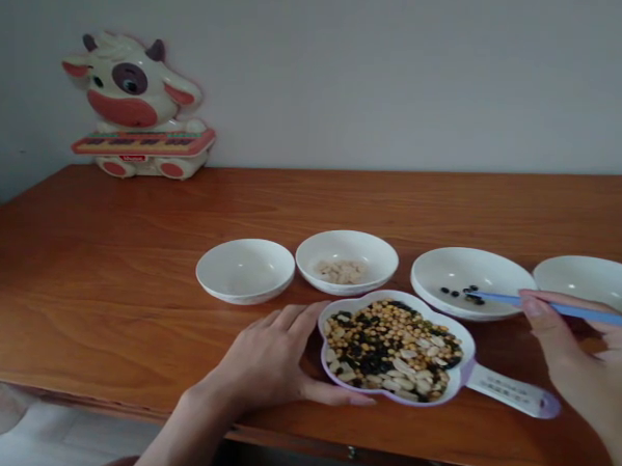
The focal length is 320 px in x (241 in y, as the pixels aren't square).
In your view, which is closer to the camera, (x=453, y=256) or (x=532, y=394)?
(x=532, y=394)

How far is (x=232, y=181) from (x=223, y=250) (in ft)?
1.095

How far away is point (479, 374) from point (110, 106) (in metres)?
0.763

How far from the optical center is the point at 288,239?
19.79 inches

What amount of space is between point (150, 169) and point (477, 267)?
648 mm

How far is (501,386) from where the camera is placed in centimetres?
27.2

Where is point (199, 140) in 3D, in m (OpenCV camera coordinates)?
(-0.215, -0.230, 0.611)

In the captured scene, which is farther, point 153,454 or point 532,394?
point 532,394

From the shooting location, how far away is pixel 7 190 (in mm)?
694

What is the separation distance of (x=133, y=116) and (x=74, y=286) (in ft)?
1.426

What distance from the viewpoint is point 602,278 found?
0.376 meters

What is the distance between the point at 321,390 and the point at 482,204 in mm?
479

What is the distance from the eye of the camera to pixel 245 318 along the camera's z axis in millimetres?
372

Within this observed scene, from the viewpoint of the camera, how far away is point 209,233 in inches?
20.51

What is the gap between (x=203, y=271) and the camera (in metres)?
0.395

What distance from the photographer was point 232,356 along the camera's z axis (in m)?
0.294

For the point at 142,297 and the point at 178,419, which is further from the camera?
the point at 142,297

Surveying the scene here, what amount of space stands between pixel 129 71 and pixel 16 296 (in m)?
0.506

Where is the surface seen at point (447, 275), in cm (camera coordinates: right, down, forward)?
(15.9, 6.8, 39.7)

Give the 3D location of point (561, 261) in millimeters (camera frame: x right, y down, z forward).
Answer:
(270, 44, 383)

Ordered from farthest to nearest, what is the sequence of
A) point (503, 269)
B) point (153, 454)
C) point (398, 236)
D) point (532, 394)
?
point (398, 236), point (503, 269), point (532, 394), point (153, 454)

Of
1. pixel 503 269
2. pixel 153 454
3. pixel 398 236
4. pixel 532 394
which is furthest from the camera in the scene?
pixel 398 236

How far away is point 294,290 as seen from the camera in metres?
0.395
